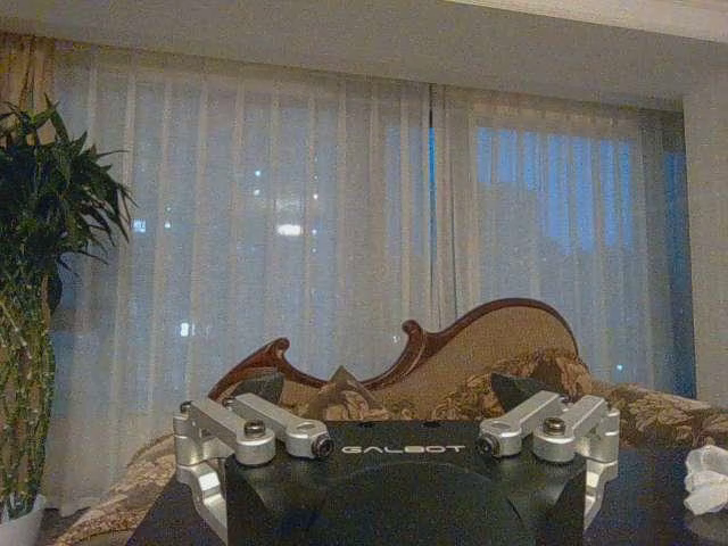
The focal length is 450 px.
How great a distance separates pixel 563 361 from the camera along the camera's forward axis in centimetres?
180.7

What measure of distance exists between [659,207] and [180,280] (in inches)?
121.75

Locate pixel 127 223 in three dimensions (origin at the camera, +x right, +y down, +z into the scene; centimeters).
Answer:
(-117.9, -27.3, 220.8)

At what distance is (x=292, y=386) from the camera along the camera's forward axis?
1.82 m

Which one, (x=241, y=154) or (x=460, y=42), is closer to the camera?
(x=460, y=42)

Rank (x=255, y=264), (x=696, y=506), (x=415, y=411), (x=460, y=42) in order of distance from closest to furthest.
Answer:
(x=696, y=506)
(x=415, y=411)
(x=460, y=42)
(x=255, y=264)

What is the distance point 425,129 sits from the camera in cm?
273.5

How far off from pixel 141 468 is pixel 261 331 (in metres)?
1.31

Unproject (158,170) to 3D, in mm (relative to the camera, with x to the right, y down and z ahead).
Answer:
(-1126, -590, 2424)

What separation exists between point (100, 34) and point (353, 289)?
1.79 m

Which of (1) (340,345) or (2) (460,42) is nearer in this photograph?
(2) (460,42)

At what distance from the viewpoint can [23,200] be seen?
5.051 ft

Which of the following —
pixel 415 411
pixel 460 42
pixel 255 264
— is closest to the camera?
pixel 415 411

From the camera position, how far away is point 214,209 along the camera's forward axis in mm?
2472

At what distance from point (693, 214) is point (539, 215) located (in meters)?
0.81

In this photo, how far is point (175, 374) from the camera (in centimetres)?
237.9

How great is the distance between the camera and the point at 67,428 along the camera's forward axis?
2233 millimetres

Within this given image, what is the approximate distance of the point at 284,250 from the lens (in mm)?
2538

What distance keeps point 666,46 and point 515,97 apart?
0.95 meters

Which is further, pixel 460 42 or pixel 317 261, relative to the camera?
pixel 317 261

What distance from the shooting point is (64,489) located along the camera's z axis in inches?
87.02

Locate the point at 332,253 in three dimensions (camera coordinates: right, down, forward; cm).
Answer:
(-19.0, -14.7, 258.6)

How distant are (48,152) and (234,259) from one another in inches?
41.86
